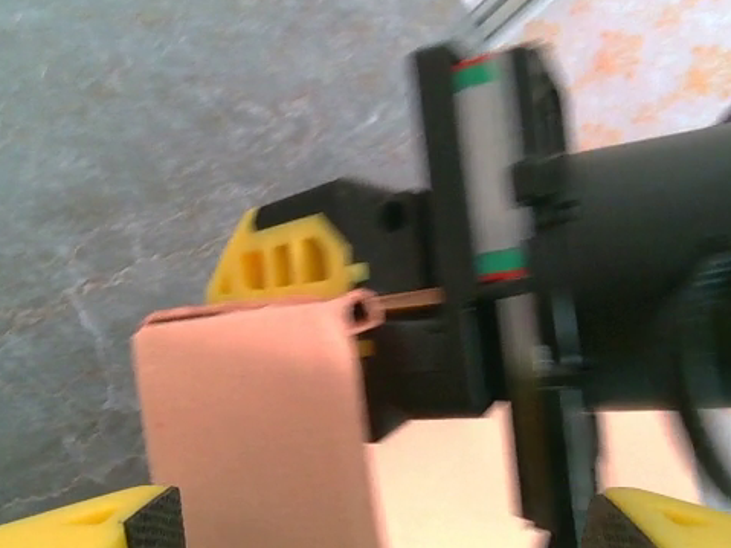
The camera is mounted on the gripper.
the paper box at (266, 475) range from camera ... 10 cm
nearer item, the spot at (284, 51) vs the spot at (200, 509) ... the spot at (200, 509)
depth at the spot at (478, 219) ... 11 cm
the spot at (302, 228)/the spot at (548, 208) closer to camera ... the spot at (548, 208)
3D distance between the spot at (548, 208) and the paper box at (266, 475) ... 7 cm
range to the spot at (397, 23) ... 52 cm
the spot at (701, 183) z-depth ... 10 cm
